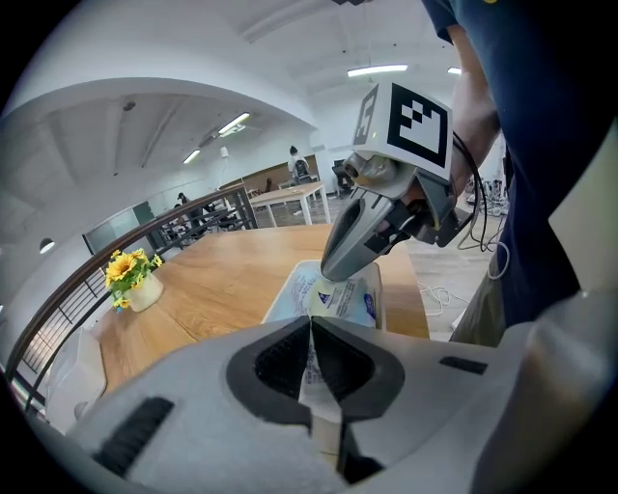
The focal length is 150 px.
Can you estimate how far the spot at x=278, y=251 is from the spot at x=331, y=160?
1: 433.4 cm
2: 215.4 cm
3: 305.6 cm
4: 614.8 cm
1
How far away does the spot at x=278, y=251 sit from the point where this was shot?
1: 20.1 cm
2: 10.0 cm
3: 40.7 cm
3
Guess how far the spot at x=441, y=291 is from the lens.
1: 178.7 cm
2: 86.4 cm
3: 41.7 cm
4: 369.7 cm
2
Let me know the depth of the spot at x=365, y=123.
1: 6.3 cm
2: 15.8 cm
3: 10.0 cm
3
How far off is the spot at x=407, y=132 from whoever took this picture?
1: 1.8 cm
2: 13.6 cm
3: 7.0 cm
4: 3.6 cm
3
